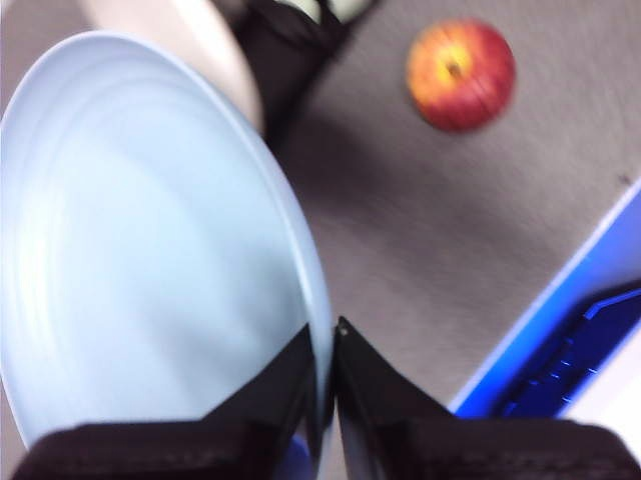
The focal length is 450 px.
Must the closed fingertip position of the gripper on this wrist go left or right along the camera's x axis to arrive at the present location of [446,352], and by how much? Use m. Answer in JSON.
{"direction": "right", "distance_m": 0.085}

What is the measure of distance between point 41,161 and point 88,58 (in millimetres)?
62

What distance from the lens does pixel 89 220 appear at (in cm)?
20.6

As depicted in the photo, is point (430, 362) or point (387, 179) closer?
point (430, 362)

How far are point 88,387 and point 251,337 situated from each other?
0.10m

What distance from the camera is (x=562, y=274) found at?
1.019 feet

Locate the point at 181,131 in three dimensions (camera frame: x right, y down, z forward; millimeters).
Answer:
(-52, -39, 163)

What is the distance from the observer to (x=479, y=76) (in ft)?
0.99

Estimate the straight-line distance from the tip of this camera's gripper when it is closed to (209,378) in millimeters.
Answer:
70

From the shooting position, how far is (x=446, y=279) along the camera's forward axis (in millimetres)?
337

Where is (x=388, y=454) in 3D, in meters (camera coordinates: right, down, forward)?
(0.009, 0.031, 0.067)

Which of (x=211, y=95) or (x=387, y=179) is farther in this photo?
(x=387, y=179)

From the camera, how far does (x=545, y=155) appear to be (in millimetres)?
330

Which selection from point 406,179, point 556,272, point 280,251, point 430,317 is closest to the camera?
point 280,251

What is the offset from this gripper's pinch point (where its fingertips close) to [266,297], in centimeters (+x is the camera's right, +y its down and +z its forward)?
(-2.1, -0.7, 2.4)

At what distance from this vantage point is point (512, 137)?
34.2cm

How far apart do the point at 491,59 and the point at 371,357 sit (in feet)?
0.86

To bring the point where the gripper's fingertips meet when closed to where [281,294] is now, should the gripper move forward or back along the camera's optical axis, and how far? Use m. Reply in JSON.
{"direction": "forward", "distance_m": 0.019}

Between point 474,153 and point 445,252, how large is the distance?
8.0 centimetres

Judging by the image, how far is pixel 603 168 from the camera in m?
0.31

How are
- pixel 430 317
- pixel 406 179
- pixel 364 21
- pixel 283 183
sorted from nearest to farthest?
pixel 283 183, pixel 430 317, pixel 406 179, pixel 364 21

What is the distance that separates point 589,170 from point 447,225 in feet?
0.33

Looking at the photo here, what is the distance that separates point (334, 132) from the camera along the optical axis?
40.1 cm

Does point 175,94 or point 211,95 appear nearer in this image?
point 211,95

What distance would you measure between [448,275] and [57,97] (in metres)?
0.26

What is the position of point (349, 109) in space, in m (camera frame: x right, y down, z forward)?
(0.019, -0.116, 0.403)

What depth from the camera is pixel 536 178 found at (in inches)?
12.95
